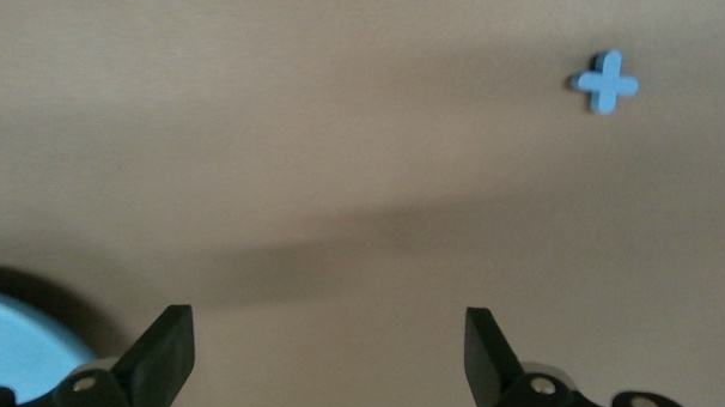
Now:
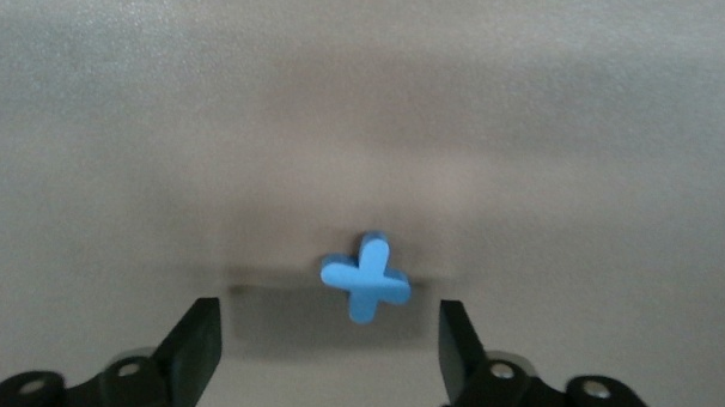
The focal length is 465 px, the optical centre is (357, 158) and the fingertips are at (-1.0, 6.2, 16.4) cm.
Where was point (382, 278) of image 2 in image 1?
[618, 78]
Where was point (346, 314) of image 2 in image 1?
[591, 110]
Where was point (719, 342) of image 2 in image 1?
out of view
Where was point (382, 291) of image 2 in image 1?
[619, 88]
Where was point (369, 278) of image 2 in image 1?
[609, 79]
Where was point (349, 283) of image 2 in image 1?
[597, 85]
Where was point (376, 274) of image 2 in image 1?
[614, 76]
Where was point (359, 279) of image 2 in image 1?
[604, 82]
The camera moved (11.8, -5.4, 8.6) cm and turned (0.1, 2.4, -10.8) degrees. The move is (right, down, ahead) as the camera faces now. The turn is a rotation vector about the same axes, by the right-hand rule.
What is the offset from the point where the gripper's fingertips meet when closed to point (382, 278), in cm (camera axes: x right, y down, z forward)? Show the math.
In image 1: (618, 78)
Lens distortion: small
Corrected for the turn = (618, 78) rotated by (-0.1, -2.4, 10.8) degrees = (603, 128)
Disparity in x = 603 - 382 = 221 px
Pixels from centre = 603 - 357 = 246 px
Depth = (focal length * move right - pixels from centre * move ahead) / disparity = (465 * 11.8 - 246 * 8.6) / 221 = (5487 - 2115.6) / 221 = 3371.4 / 221 = 15.3 cm
Right of the camera = (x - centre x) * depth / focal length = (382 - 357) * 15.3 / 465 = 0.8 cm
Down from the camera = (y - centre y) * depth / focal length = (278 - 158) * 15.3 / 465 = 3.9 cm
Offset = (right, down, depth) - fingertips = (0.8, 3.9, 15.3) - (-1.0, 6.2, 16.4) = (1.8, -2.3, -1.1) cm
Between the fingers? no
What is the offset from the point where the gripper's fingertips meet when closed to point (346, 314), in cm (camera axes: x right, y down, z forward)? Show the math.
In image 1: (591, 110)
Lens distortion: small
Corrected for the turn = (591, 110) rotated by (-0.1, -2.4, 10.8) degrees = (572, 154)
Disparity in x = 572 - 346 = 226 px
Pixels from centre = 572 - 357 = 215 px
Depth = (focal length * move right - pixels from centre * move ahead) / disparity = (465 * 11.8 - 215 * 8.6) / 226 = (5487 - 1849) / 226 = 3638 / 226 = 16.1 cm
Right of the camera = (x - centre x) * depth / focal length = (346 - 357) * 16.1 / 465 = -0.4 cm
Down from the camera = (y - centre y) * depth / focal length = (314 - 158) * 16.1 / 465 = 5.4 cm
Offset = (right, down, depth) - fingertips = (-0.4, 5.4, 16.1) - (-1.0, 6.2, 16.4) = (0.6, -0.8, -0.3) cm
Between the fingers? yes
